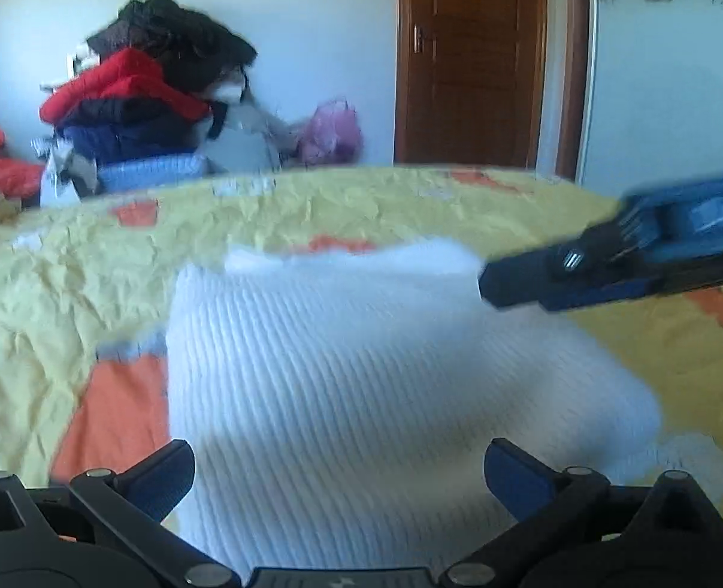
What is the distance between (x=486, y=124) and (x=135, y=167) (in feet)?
7.000

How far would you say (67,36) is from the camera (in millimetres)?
1756

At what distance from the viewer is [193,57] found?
1691 mm

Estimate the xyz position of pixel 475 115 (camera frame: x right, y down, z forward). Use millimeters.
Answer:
(667, -1045, 2405)

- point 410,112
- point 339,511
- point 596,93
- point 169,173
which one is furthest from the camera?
point 410,112

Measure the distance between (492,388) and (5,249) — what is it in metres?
0.601

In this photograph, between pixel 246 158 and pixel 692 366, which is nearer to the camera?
pixel 692 366

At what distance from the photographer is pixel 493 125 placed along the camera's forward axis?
2.452 m

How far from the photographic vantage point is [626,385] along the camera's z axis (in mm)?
189

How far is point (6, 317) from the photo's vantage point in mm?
328

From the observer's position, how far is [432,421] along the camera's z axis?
177 millimetres

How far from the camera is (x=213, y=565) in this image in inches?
2.31

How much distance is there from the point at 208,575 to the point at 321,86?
8.090 ft

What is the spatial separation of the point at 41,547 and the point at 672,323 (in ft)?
1.556

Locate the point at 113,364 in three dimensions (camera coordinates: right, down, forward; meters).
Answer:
(-0.176, 0.047, 0.281)

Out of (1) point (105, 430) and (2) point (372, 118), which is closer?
(1) point (105, 430)

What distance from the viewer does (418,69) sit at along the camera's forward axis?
222.8cm

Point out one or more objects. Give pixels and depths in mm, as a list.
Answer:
- brown wooden door (473, 51): 2220 mm
- bedspread (18, 309): 337 mm
